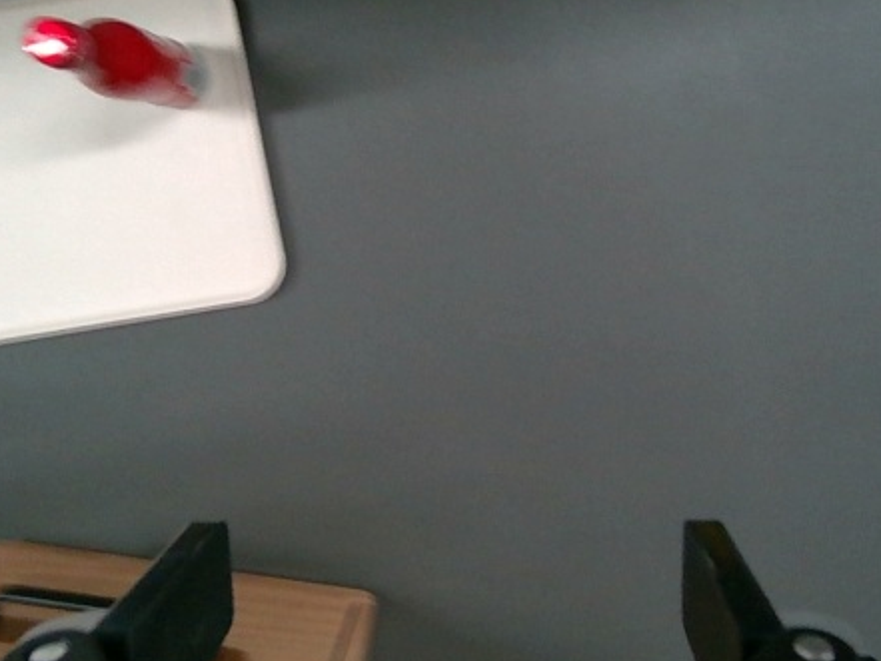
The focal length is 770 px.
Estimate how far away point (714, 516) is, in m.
0.674
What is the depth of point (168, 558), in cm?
12.3
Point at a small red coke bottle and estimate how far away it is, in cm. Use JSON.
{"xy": [120, 60], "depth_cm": 46.6}
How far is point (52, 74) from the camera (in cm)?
59.5
